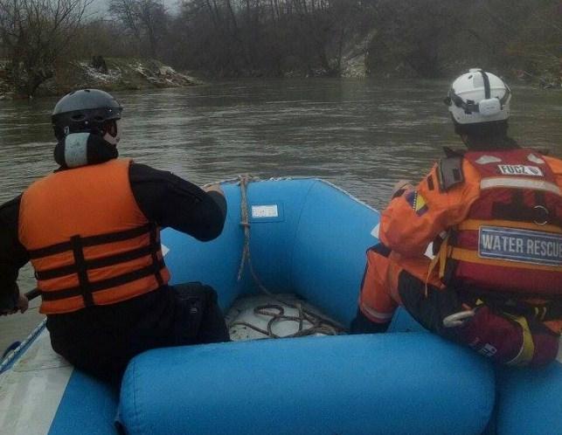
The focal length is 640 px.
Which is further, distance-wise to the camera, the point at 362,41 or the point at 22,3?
the point at 362,41

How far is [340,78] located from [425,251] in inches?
1304

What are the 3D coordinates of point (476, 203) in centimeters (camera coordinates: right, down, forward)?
(52, -4, 170)

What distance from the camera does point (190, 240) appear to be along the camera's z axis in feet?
9.20

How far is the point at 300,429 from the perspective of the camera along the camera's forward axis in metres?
1.63

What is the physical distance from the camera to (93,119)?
6.12 feet

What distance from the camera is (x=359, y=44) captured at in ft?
128

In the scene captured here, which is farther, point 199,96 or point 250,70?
point 250,70

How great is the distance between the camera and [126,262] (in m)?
1.71

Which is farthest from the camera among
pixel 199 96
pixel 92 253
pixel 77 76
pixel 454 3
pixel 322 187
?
pixel 454 3

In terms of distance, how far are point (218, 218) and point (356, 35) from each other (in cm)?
4093

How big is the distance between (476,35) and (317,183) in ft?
96.9

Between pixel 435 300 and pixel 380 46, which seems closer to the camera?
pixel 435 300

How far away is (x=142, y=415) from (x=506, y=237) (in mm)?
1037

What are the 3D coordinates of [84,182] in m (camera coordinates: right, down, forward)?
(-0.52, -0.09, 1.70)

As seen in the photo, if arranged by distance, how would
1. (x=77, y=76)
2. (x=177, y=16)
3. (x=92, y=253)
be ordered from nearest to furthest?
(x=92, y=253)
(x=77, y=76)
(x=177, y=16)

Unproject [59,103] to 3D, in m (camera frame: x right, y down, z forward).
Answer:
(-0.66, -0.34, 1.92)

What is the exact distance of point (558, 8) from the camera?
604 inches

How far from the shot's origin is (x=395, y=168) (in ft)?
27.7

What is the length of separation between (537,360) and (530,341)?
0.07m

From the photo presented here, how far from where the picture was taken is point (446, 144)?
9.95 m

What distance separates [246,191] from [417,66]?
30.9 metres

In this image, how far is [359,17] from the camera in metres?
39.9
